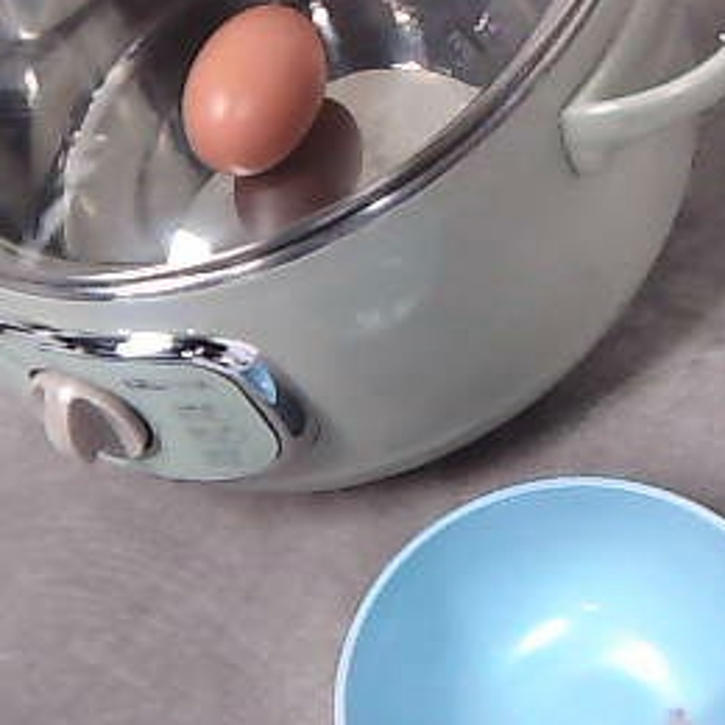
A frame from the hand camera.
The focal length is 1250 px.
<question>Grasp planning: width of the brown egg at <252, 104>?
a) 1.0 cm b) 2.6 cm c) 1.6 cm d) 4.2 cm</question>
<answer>d</answer>
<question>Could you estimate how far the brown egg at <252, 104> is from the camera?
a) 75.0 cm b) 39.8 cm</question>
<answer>b</answer>
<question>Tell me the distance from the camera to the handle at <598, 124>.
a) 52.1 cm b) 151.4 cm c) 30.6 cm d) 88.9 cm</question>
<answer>c</answer>
